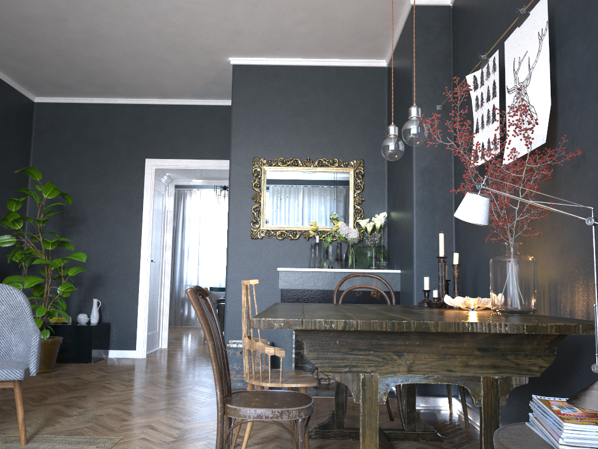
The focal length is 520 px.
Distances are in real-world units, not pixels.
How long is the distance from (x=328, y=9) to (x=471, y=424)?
318 cm

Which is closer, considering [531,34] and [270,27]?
[531,34]

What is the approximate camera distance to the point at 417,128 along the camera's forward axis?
2.17 meters

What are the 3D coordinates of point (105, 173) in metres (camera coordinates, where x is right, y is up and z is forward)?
(-2.26, 0.69, 6.06)

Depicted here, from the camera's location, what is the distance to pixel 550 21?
233 cm

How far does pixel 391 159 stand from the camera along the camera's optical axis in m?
2.47

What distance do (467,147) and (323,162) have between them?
2.82 meters

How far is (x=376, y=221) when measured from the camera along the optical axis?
4615mm

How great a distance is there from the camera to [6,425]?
2.97 metres

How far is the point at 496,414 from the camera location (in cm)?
166

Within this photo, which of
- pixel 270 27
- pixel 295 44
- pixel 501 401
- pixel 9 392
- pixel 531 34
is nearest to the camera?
pixel 501 401

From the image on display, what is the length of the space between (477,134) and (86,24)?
3.38m

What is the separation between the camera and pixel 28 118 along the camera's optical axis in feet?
19.8

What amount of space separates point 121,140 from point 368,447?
532 centimetres

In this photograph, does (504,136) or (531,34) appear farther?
(504,136)

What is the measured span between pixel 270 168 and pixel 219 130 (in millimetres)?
1533

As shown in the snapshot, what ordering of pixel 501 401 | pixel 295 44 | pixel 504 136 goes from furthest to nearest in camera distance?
pixel 295 44, pixel 504 136, pixel 501 401

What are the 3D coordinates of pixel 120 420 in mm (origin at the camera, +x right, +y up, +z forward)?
(-1079, -1131, 3121)

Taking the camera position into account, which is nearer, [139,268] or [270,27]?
[270,27]

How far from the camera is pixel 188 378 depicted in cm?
458

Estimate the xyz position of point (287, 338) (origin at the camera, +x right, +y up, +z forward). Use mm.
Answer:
(-97, -856, 4185)

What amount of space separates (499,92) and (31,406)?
3.54 m

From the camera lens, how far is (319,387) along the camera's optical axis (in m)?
4.23
